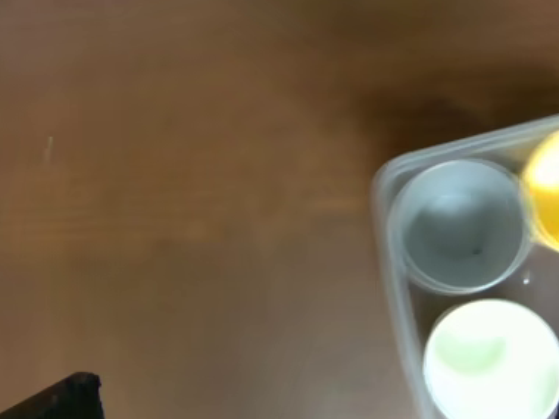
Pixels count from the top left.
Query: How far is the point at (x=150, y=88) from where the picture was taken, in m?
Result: ~0.413 m
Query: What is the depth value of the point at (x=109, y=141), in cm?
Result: ~41.7 cm
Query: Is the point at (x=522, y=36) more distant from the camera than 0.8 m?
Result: no
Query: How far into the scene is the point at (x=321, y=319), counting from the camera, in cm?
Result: ~36.9 cm
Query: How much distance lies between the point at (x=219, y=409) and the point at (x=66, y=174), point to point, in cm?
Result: ~23.4 cm
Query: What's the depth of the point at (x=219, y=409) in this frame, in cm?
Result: ~37.9 cm
